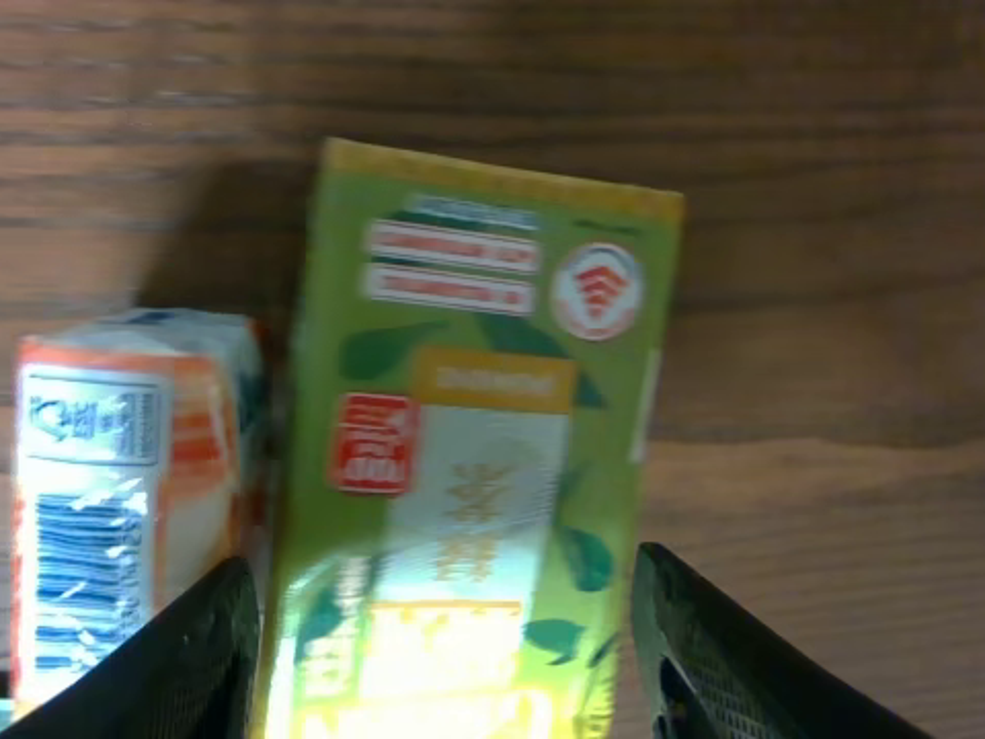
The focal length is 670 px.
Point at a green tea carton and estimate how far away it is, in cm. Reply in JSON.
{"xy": [489, 280], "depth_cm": 9.6}
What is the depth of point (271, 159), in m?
0.129
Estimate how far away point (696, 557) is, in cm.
15.2
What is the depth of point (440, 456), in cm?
9.9
